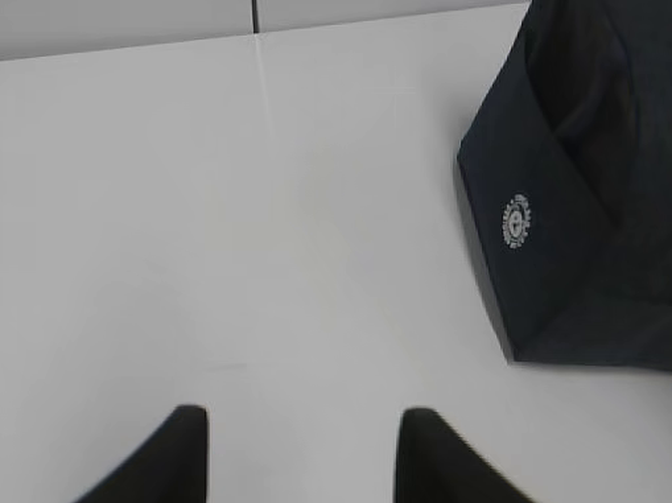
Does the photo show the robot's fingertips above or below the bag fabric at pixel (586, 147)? Below
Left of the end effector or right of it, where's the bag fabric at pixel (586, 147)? Right
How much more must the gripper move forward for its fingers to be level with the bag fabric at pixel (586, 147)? Approx. 25.9 centimeters
